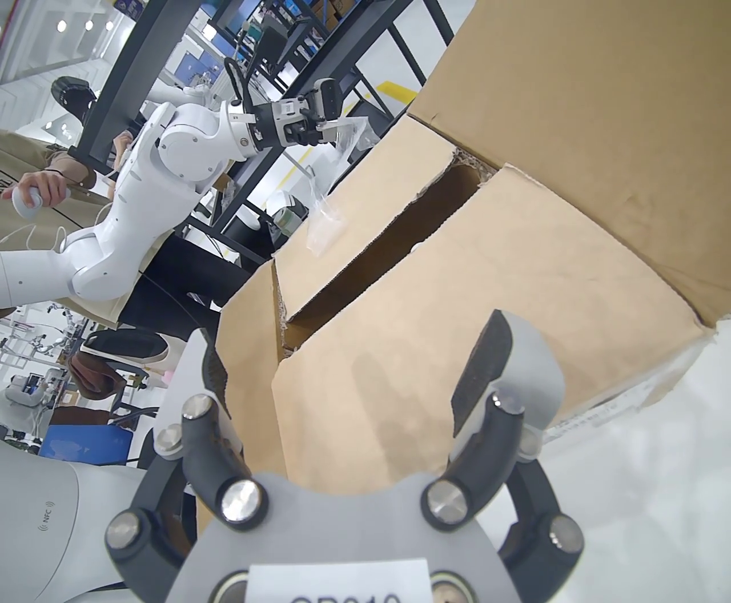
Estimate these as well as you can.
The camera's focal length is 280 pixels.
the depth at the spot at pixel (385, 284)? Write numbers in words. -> Nineteen centimetres
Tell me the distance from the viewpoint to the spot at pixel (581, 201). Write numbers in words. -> Thirteen centimetres
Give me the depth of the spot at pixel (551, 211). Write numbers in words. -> Fourteen centimetres
